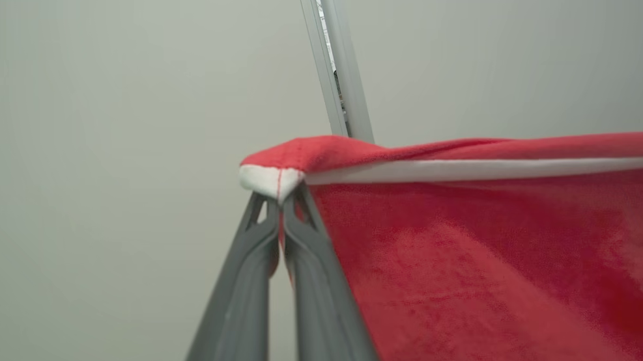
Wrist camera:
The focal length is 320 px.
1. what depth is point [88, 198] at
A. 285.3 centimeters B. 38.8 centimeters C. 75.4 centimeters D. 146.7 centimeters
B.
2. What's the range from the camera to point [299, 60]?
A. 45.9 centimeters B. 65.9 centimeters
A.
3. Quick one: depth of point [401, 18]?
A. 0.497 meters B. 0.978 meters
A.
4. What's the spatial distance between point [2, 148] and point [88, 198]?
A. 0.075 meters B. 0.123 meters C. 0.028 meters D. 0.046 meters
B.
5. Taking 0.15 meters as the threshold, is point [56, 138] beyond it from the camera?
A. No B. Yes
B.
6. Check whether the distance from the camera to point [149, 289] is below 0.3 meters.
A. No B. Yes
A.
